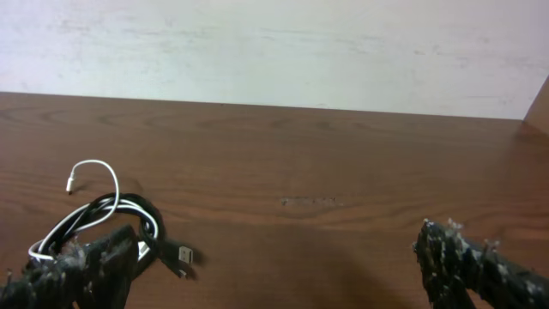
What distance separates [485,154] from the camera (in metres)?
0.47

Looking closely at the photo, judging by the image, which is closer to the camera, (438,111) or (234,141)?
(234,141)

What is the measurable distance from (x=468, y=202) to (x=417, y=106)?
0.953 ft

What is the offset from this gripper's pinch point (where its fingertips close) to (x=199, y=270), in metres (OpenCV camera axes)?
(-0.070, 0.078, 0.172)

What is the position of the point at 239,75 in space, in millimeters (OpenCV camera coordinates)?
(-66, -161, 572)

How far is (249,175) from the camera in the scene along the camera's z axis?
395 millimetres

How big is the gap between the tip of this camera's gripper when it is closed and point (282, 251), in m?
0.20

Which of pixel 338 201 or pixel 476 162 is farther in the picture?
pixel 476 162

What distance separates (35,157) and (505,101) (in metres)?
0.88

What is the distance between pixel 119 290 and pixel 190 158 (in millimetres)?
351

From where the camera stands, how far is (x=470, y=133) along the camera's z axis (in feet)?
1.77

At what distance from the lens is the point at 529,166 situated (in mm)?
450

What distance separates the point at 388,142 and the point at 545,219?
0.23 metres

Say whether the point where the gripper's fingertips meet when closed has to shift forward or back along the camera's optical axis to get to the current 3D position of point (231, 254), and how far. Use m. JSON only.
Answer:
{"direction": "forward", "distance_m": 0.189}

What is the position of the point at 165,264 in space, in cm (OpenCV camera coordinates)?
(-9.9, 10.3, 25.7)

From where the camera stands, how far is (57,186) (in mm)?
362

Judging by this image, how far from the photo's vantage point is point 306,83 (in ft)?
1.90

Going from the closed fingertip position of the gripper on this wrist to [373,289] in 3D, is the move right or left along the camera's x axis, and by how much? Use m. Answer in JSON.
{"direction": "right", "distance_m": 0.095}

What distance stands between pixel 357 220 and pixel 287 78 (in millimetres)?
343

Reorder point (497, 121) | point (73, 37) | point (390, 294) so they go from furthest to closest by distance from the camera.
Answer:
point (497, 121), point (73, 37), point (390, 294)

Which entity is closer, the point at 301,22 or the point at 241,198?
the point at 241,198

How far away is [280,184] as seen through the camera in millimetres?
381

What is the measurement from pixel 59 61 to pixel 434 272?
2.355 ft

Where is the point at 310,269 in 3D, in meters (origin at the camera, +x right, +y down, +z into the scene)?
(0.038, 0.114, 0.272)

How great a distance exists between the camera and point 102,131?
483 millimetres

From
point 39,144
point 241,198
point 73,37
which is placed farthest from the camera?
point 73,37

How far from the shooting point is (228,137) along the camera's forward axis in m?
0.48
